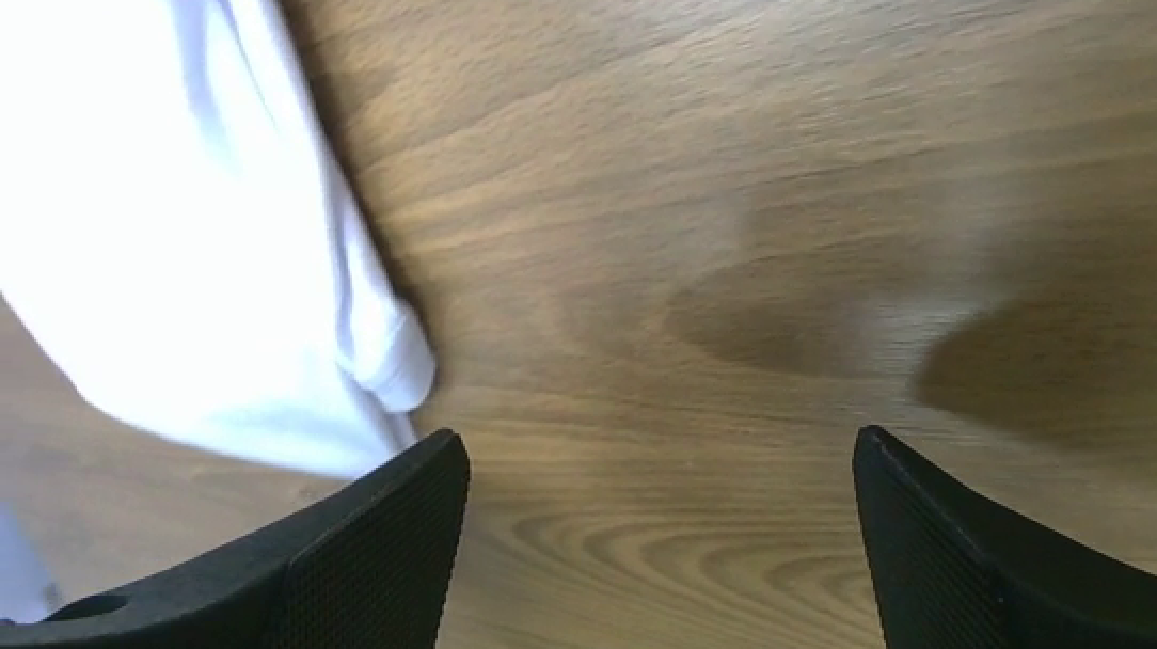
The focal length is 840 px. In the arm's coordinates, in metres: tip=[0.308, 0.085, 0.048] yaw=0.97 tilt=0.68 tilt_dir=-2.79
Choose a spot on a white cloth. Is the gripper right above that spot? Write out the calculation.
White cloth: at (193, 267)
Spot straight below the gripper: (753, 360)
Offset right in the picture ~ -0.178 m
Offset up in the picture ~ -0.011 m (measured parallel to the ground, though from here the point appears above the landing spot)
Picture right, in the arm's axes = (cos(yaw), sin(yaw)) = (cos(0.97), sin(0.97)) = (0.565, 0.825)
Picture up, in the arm's axes = (-sin(yaw), cos(yaw)) = (-0.825, 0.565)
Move = offset right * picture right + offset up * picture up = -0.178 * (0.565, 0.825) + (-0.011) * (-0.825, 0.565) = (-0.091, -0.153) m
Goal = tip + move = (0.308, 0.085) + (-0.091, -0.153) = (0.217, -0.068) m
Distance to move = sqrt((-0.091)**2 + (-0.153)**2) = 0.178 m
Lined up (within 0.02 m)? 0.178 >= 0.02, so no
